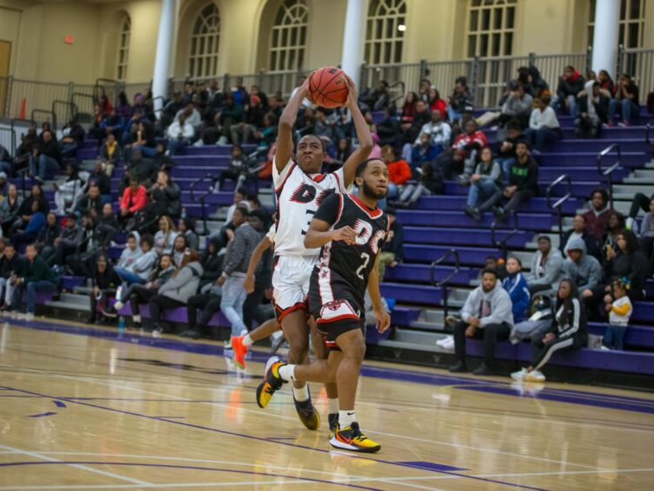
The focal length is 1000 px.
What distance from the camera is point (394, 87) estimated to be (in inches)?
914

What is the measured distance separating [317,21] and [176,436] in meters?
23.7

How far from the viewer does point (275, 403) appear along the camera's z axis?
291 inches

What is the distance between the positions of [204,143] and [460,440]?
1831cm

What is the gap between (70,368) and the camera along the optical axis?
8.37 metres

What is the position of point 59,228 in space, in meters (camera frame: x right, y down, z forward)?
(-5.59, -0.36, 20.91)

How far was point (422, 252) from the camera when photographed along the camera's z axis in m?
15.9

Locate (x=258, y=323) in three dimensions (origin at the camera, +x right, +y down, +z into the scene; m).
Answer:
(-1.00, 1.13, 14.49)

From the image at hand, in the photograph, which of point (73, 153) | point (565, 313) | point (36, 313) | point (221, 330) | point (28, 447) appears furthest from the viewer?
point (73, 153)

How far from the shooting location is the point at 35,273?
18500 mm

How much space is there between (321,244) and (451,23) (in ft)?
65.7

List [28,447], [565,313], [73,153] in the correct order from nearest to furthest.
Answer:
[28,447]
[565,313]
[73,153]

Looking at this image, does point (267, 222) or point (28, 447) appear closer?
point (28, 447)

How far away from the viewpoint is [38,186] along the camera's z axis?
69.5ft

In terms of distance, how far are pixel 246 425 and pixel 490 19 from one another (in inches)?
777

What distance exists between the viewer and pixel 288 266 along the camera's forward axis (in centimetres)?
634

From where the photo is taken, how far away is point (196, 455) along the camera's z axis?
14.6 feet

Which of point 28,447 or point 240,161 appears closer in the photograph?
point 28,447

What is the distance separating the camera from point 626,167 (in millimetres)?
16109

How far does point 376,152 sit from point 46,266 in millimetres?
6499

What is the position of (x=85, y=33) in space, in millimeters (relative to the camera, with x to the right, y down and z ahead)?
(-7846, -6878, 32500)

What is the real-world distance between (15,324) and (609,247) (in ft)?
27.8
